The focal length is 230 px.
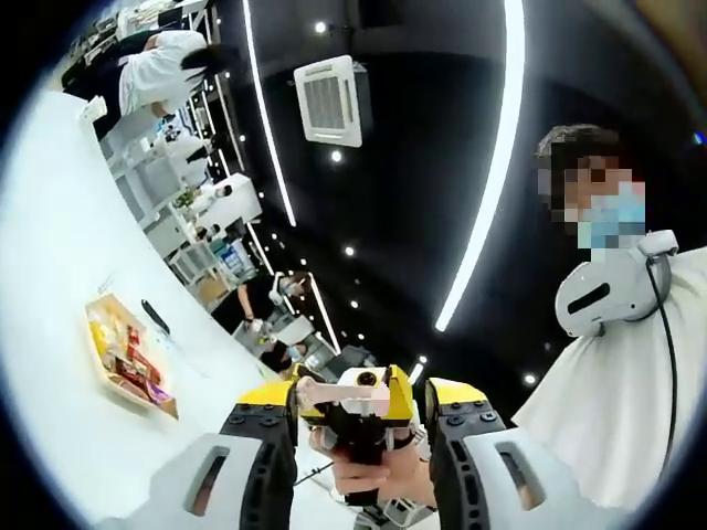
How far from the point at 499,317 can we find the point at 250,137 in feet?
18.465

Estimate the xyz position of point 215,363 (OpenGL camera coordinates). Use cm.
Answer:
(-50.1, -31.6, -67.4)

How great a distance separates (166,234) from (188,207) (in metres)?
0.762

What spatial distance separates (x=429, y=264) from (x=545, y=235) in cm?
149.0

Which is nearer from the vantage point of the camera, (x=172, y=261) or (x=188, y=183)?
(x=188, y=183)

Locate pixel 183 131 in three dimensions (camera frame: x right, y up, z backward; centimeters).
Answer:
(-422.6, 345.9, -369.9)

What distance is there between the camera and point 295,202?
13.569 feet

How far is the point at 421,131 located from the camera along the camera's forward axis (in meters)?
1.793

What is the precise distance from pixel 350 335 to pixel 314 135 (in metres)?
4.812

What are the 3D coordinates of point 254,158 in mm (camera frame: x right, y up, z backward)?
(-2342, 2628, -4483)

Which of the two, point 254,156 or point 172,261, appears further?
point 254,156

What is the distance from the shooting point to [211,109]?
158.36 inches

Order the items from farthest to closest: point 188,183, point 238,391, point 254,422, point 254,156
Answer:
point 254,156, point 188,183, point 238,391, point 254,422

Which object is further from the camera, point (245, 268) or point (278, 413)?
point (245, 268)

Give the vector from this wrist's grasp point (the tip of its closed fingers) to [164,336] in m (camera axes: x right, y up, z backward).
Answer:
(-0.480, -0.104, -0.296)

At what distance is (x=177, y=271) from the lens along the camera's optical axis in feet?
7.547

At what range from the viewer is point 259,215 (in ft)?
17.511

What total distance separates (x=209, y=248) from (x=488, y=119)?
3.320 m

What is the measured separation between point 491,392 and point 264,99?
247.36 inches

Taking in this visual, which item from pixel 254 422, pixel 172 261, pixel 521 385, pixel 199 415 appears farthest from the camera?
pixel 521 385

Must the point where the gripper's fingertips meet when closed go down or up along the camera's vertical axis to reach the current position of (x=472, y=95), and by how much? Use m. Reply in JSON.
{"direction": "up", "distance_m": 1.436}

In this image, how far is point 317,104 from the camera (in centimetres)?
192.3

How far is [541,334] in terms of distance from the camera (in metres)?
2.051

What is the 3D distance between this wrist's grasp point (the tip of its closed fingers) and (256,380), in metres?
1.189

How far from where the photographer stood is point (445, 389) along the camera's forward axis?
91mm

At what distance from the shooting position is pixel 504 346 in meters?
2.618

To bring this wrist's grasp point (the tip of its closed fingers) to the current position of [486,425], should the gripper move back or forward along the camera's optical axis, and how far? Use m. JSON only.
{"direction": "back", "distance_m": 0.063}
